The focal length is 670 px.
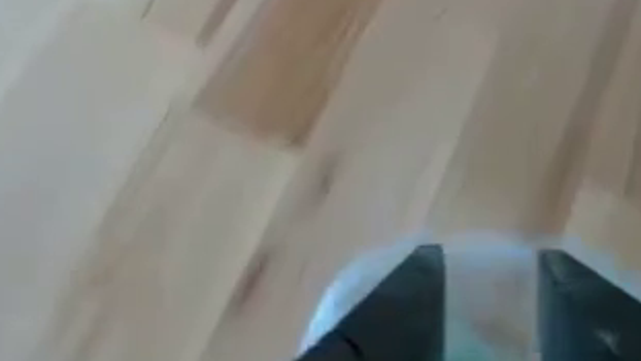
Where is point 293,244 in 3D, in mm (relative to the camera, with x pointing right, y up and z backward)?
(-7, -19, -208)

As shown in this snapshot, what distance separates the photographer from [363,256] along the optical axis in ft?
0.679

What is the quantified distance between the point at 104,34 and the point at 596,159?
16.9cm

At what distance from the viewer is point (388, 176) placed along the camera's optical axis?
215mm

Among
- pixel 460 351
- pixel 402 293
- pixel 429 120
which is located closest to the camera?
pixel 402 293

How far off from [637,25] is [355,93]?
0.365ft

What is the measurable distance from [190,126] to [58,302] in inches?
2.48

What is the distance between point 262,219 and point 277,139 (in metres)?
0.027

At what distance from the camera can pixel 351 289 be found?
8.01 inches

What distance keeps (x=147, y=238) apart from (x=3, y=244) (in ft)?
0.129

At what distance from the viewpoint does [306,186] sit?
0.214 m

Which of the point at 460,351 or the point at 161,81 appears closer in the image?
the point at 460,351

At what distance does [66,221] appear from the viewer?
8.31 inches

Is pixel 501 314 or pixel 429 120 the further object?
pixel 429 120

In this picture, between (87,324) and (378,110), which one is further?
(378,110)

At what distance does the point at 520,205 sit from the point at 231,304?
3.73 inches

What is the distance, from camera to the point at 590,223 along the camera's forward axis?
20.9 cm

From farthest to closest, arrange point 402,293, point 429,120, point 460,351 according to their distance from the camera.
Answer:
point 429,120 → point 460,351 → point 402,293

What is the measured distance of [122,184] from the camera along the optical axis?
0.705 feet

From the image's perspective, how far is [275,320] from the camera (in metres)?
0.201

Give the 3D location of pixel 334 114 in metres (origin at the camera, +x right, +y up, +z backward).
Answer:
(0.006, 0.022, -0.223)

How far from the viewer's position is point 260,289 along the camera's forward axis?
0.204 meters

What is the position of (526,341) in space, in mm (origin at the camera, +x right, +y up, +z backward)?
(63, -49, -197)
